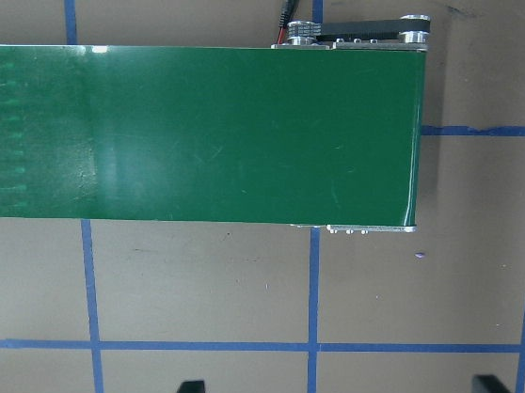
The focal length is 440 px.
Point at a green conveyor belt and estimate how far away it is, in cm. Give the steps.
Location: (207, 133)
Edge pixels: (212, 220), (213, 47)
Apparent size = √((213 - 212)² + (220 - 47)²) = 173 px
Actual size ≈ 14.7 cm
Depth = focal length × actual size / apparent size = 440 × 14.7 / 173 = 37.4 cm
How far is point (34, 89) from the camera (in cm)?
37.0
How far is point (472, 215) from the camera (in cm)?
46.2
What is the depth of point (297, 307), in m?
0.483
